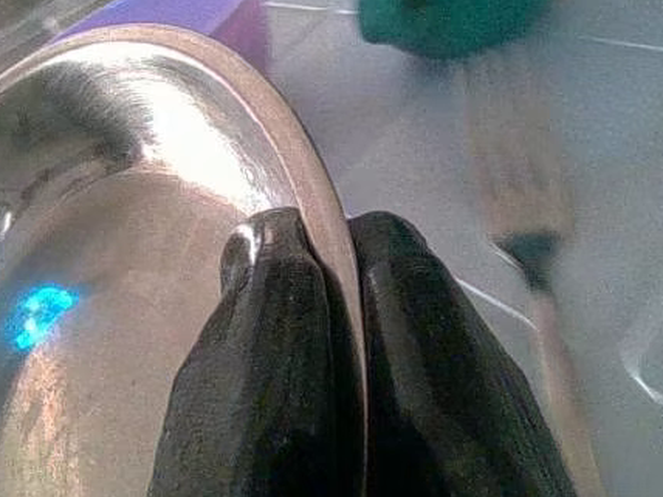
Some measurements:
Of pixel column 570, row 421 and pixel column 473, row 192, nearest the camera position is pixel column 570, row 421.
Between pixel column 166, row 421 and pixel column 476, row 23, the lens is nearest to pixel column 166, row 421.
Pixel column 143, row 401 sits 13.8 cm from the camera.
